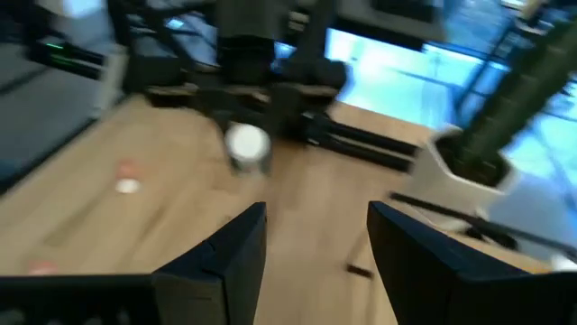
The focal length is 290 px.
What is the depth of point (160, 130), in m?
0.570
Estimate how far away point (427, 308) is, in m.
0.068
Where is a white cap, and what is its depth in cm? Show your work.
Pixel: (247, 139)
Edge pixels: (232, 157), (260, 129)
Size in the image = sqrt((260 - 232)^2 + (157 - 129)^2) = 40 px
Physical size ≈ 2.8 cm
Depth = focal length * physical size / size in the image = 290 * 2.8 / 40 = 20.3 cm
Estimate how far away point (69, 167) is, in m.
0.480
